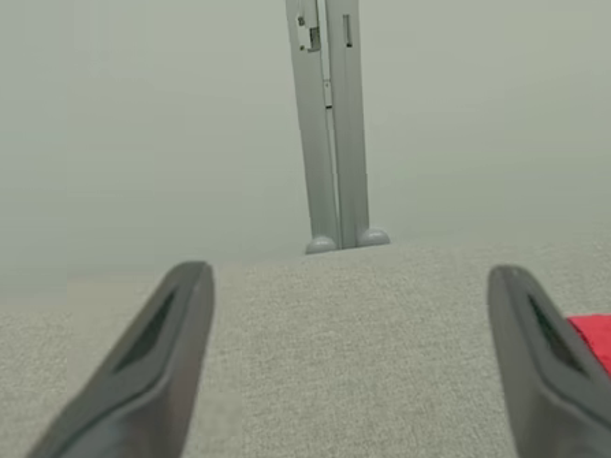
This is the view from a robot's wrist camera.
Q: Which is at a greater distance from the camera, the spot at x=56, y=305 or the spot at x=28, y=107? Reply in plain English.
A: It's the spot at x=28, y=107.
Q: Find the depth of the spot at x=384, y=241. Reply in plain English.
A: I'd estimate 33.4 in.
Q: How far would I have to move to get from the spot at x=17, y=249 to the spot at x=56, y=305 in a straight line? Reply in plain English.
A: About 14.7 in, straight-line.
